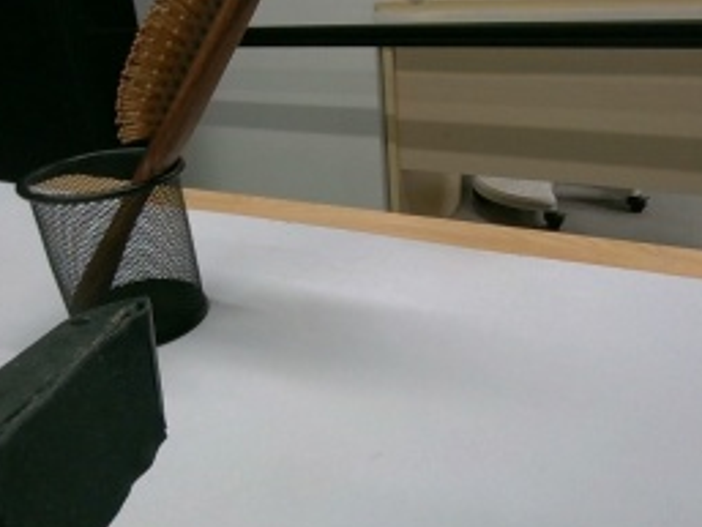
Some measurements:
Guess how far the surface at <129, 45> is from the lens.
1.452 meters
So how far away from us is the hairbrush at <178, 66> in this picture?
0.302 meters
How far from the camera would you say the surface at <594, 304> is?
0.356 meters
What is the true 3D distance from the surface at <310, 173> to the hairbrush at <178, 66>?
1.402 meters
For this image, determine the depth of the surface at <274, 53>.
1.590 meters
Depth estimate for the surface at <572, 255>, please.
0.468 meters
